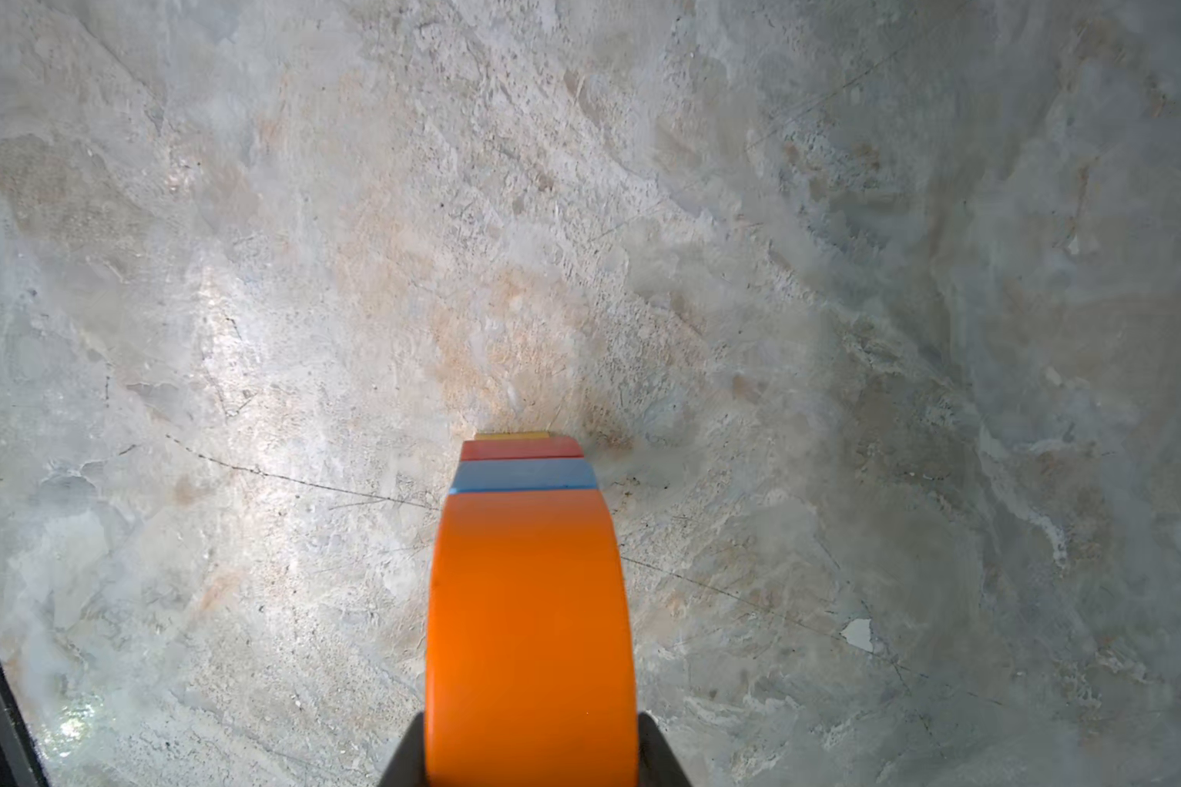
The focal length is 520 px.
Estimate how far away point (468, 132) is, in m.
0.198
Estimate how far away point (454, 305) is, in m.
0.211
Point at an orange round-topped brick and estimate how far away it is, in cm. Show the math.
Pixel: (533, 714)
Edges: (426, 677), (633, 672)
Size in the image = √((633 - 426)² + (677 - 672)²) = 207 px
Physical size ≈ 3.2 cm
Distance = focal length × physical size / size in the image = 520 × 3.2 / 207 = 8.0 cm
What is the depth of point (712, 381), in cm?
22.8
